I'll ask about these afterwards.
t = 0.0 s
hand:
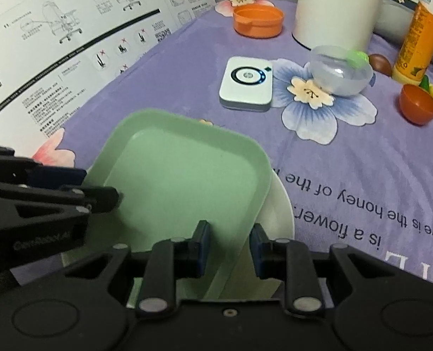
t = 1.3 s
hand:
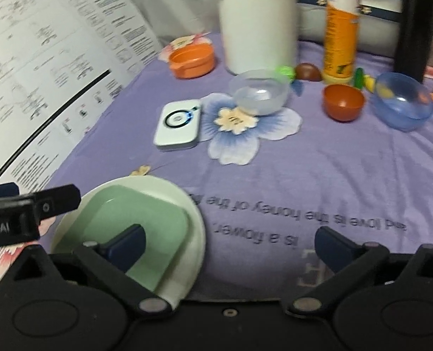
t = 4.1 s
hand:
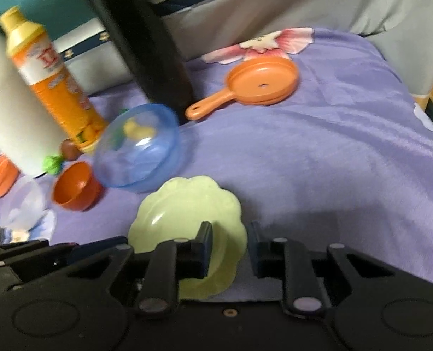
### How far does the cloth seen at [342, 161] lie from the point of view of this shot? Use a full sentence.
Looking through the camera, the cloth seen at [342, 161] is about 21.8 cm away.

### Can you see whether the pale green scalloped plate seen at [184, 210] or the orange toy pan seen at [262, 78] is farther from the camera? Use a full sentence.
Between the orange toy pan seen at [262, 78] and the pale green scalloped plate seen at [184, 210], the one that lies farther from the camera is the orange toy pan.

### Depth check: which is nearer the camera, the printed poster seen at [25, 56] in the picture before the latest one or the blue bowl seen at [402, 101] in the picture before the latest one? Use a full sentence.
Looking at the printed poster seen at [25, 56] in the picture before the latest one and the blue bowl seen at [402, 101] in the picture before the latest one, what sits nearer the lens is the blue bowl.

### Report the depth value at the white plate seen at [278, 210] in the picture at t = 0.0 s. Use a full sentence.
The range from the camera to the white plate seen at [278, 210] in the picture at t = 0.0 s is 20.2 cm.

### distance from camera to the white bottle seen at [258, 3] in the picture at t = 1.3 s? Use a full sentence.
Seen from the camera, the white bottle seen at [258, 3] in the picture at t = 1.3 s lies at a depth of 34.7 cm.

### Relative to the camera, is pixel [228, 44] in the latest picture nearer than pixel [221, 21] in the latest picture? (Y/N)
N

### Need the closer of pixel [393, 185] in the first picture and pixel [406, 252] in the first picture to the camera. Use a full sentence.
Checking pixel [393, 185] in the first picture against pixel [406, 252] in the first picture, the one with less depth is pixel [406, 252] in the first picture.

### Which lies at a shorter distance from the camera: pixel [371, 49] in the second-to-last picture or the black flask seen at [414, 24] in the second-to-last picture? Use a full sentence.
Of pixel [371, 49] in the second-to-last picture and the black flask seen at [414, 24] in the second-to-last picture, the shallower in depth is the black flask seen at [414, 24] in the second-to-last picture.

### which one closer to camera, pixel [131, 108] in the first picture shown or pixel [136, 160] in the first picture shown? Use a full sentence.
Of the two, pixel [131, 108] in the first picture shown and pixel [136, 160] in the first picture shown, the one nearest the camera is pixel [136, 160] in the first picture shown.

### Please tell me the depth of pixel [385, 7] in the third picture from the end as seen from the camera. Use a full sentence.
As far as I can tell, pixel [385, 7] in the third picture from the end is 34.9 cm from the camera.

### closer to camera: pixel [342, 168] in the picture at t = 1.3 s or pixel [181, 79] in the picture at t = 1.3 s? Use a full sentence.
Of pixel [342, 168] in the picture at t = 1.3 s and pixel [181, 79] in the picture at t = 1.3 s, the one in front from the camera's view is pixel [342, 168] in the picture at t = 1.3 s.

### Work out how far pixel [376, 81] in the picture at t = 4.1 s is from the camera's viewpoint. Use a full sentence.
From where the picture was taken, pixel [376, 81] in the picture at t = 4.1 s is about 26.4 cm away.

